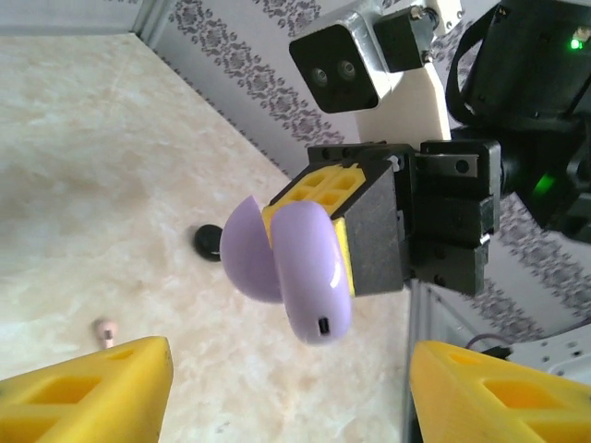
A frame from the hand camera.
Report the depth value at the spot at pixel <210, 331>.
[a] 76.8 cm
[b] 157.3 cm
[c] 322.2 cm
[d] 37.5 cm
d
Find the distance between the open lilac round case near <309, 277> and the spot at pixel <540, 238>.
[a] 614.5 cm
[b] 69.8 cm
[c] 297.6 cm
[d] 144.2 cm
b
From this vantage point, how far off is the spot at pixel <25, 153>?
[a] 36.6 cm
[b] 17.4 cm
[c] 160.7 cm
[d] 76.7 cm
a
How far back from the lens is the open lilac round case near <309, 277>?
[a] 19.9 cm
[b] 10.3 cm
b
Could you check which is nearer to the camera, the spot at pixel <540, 238> or the spot at pixel <484, 363>?
[a] the spot at pixel <484, 363>
[b] the spot at pixel <540, 238>
a
I need the actual distance from the spot at pixel <515, 276> to the spot at pixel <484, 363>, not the on-screen one.
[a] 73.3 cm
[b] 250.9 cm
[c] 135.6 cm
[d] 464.2 cm
a
Determine whether the spot at pixel <515, 276> is positioned at a distance of less than 30 cm from the camera.
[a] No
[b] Yes
a
Camera-to-spot at pixel <524, 411> range?
[a] 6.1 cm
[b] 13.0 cm
a
